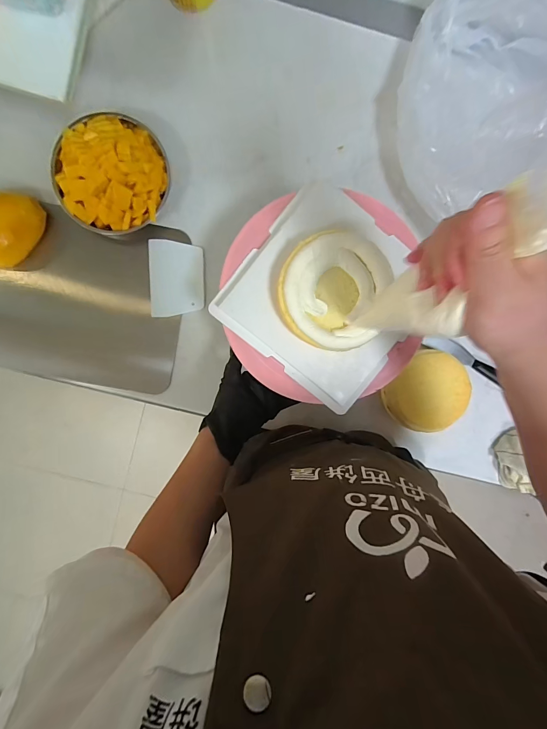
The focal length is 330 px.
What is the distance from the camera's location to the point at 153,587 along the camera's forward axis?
1.024 ft

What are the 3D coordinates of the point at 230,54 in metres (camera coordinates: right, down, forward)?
(-0.073, -0.525, 0.552)

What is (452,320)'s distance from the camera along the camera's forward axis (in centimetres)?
23.1

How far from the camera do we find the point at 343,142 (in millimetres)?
575

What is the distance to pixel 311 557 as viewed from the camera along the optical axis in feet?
0.800

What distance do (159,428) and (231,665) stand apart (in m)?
1.444

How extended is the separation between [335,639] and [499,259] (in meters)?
0.244

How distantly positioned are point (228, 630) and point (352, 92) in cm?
74.5

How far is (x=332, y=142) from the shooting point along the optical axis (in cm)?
57.5

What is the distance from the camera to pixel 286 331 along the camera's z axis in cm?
43.9

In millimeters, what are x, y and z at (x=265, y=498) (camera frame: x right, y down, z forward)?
(-8, 128, 310)

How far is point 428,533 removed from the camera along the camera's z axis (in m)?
0.266

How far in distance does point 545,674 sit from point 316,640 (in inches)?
4.82

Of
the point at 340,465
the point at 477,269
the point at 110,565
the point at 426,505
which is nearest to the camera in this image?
the point at 477,269

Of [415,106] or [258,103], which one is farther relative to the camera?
[258,103]

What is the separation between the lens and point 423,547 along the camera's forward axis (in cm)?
25.3

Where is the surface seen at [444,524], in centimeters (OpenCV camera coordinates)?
(15.6, 14.6, 29.8)

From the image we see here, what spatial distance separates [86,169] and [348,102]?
0.450m

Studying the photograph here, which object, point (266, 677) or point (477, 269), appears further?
point (477, 269)

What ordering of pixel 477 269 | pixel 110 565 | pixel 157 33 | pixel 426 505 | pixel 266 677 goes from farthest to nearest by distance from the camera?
1. pixel 157 33
2. pixel 426 505
3. pixel 110 565
4. pixel 477 269
5. pixel 266 677

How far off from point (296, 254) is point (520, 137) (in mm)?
544

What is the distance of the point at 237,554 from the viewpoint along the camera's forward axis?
25.0 cm

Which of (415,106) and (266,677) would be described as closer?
(266,677)
